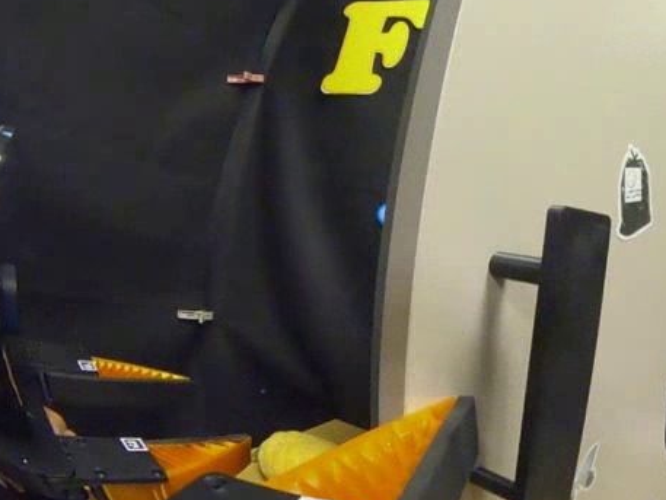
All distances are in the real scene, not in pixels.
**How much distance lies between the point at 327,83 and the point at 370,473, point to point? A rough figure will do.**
97 cm.

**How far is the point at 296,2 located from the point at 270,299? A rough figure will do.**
80 cm.

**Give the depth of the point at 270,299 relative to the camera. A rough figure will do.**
101 cm.

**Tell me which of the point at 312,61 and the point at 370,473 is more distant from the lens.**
The point at 312,61.

